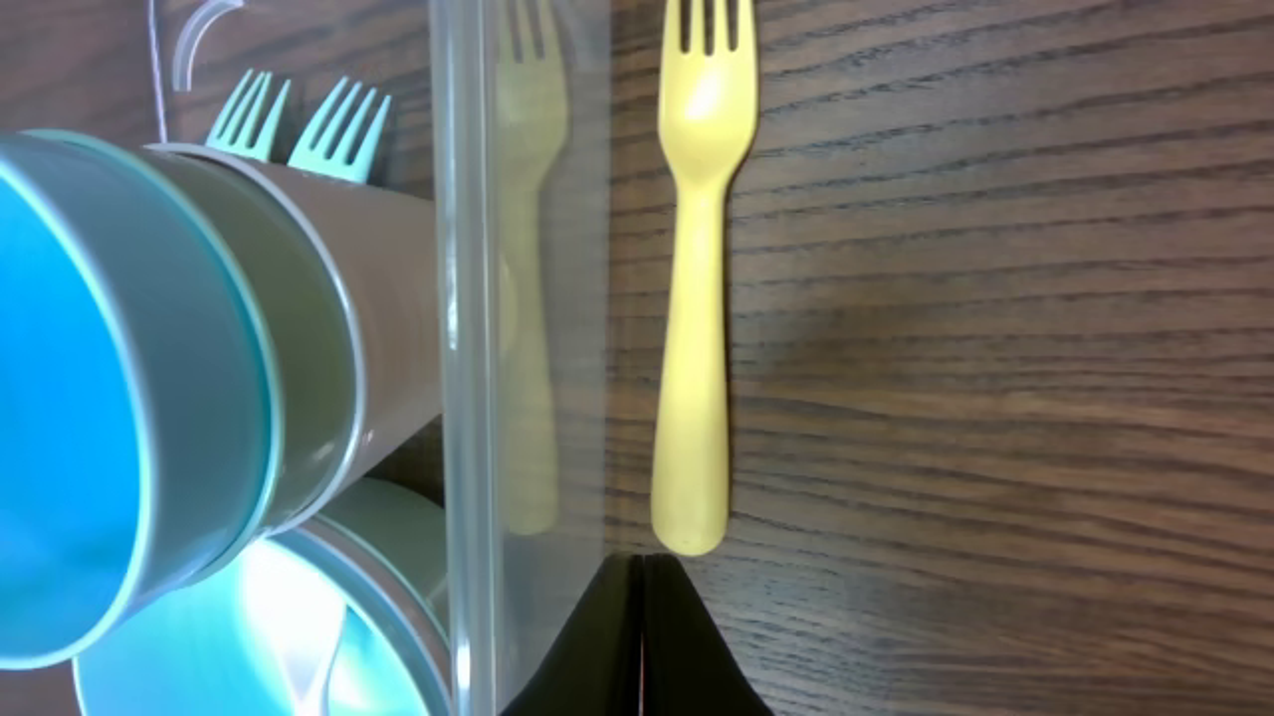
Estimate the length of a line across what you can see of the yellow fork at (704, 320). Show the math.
Real size ≈ 13.9 cm
Opposite edges: (701, 554), (709, 53)
Size in pixels = √((709 − 701)² + (554 − 53)²) = 501 px
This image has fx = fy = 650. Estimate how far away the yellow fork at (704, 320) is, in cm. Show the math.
Distance = focal length × real size / size in pixels = 650 × 13.9 / 501 = 18.0 cm
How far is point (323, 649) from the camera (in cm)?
19.0
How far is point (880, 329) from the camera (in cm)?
16.9
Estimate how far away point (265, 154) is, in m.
0.202
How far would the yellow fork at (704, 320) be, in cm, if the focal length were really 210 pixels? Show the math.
Distance = focal length × real size / size in pixels = 210 × 13.9 / 501 = 5.8 cm
